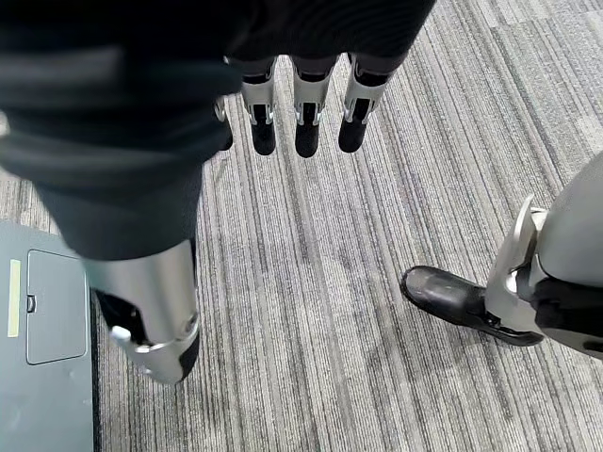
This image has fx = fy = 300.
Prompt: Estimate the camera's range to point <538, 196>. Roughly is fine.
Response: I'd say 19 in.

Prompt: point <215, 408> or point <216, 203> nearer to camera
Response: Should be point <215, 408>.

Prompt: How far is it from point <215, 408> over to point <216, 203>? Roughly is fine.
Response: About 12 in.

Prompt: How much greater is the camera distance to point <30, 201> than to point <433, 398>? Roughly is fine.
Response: About 4 in.

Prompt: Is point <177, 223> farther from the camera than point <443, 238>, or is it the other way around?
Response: point <443, 238>

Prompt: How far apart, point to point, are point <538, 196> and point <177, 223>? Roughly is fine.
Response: It's about 23 in.

